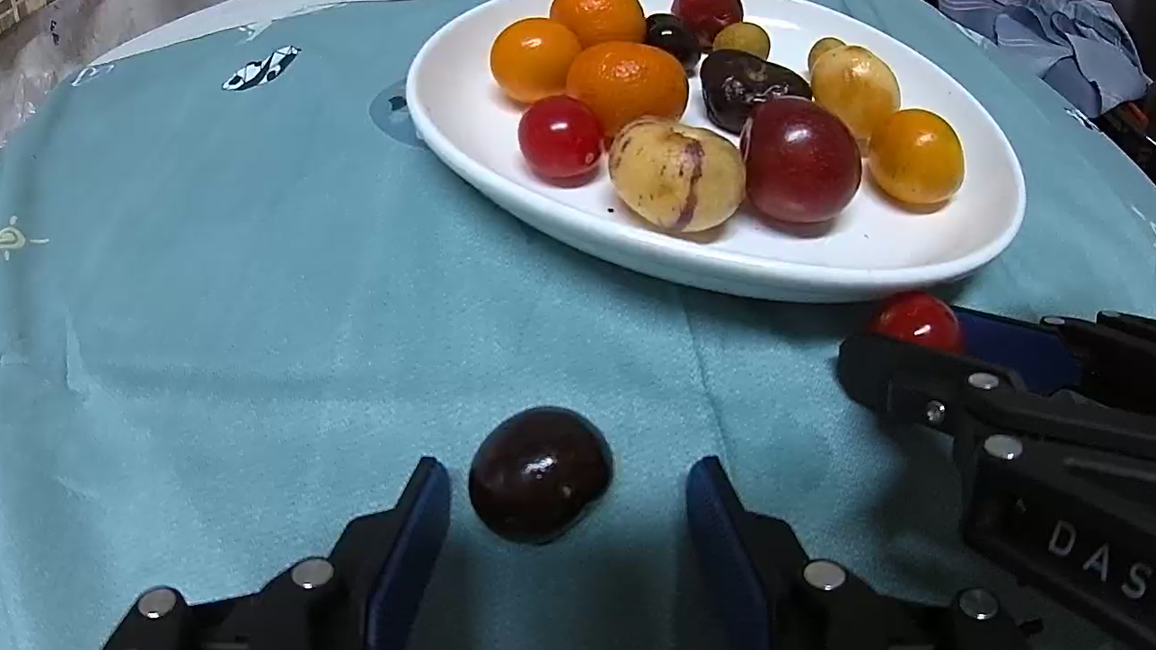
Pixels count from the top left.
[request] To end up at the cloth located at (253, 295), does the dark cherry have to move farther from the camera or closer to it?
A. closer
B. farther
[reply] B.
[request] If the robot picked up the dark cherry, which way would it have to carry it in the image to reach the cloth located at (253, 295), down or up?
A. up
B. down
[reply] A.
[request] Taking the dark cherry as the reference point, is the cloth located at (253, 295) to the right or to the left in the picture?
A. left
B. right
[reply] A.
